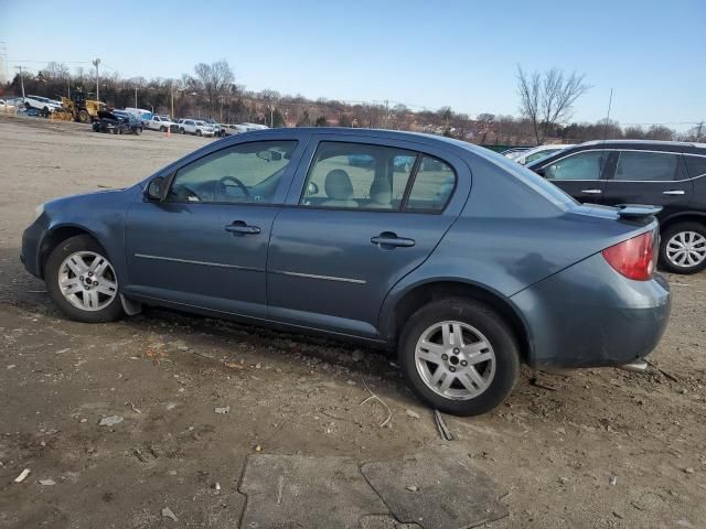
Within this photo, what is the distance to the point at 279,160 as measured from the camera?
13.1 feet

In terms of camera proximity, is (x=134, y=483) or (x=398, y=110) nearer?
(x=134, y=483)

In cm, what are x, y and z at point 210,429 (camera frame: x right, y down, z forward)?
(-79, 91, 317)

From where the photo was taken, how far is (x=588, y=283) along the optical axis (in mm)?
3059

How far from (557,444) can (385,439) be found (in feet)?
3.15

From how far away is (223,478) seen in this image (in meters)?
2.74

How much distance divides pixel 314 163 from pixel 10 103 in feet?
288

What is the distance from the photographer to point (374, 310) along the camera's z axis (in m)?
3.53

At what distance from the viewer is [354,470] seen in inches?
113

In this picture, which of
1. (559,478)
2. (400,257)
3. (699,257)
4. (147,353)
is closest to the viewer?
(559,478)

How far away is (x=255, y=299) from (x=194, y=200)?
35.2 inches

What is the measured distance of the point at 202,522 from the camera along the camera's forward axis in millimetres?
2441

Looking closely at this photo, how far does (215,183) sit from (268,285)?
92cm

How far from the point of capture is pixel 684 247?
24.9 feet

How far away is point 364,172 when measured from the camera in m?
3.74

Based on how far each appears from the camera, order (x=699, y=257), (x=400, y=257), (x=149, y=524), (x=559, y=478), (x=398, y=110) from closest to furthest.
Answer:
(x=149, y=524) < (x=559, y=478) < (x=400, y=257) < (x=699, y=257) < (x=398, y=110)

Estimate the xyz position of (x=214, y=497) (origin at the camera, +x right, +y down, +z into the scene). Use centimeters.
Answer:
(-63, 105, 260)

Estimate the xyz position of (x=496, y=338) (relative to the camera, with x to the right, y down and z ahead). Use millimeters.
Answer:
(807, 417, 3227)

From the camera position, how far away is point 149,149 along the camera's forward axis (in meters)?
29.8

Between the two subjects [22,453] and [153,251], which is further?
[153,251]

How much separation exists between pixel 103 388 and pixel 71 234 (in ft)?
5.38

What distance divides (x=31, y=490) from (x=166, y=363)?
1.46 metres

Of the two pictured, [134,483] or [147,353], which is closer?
[134,483]
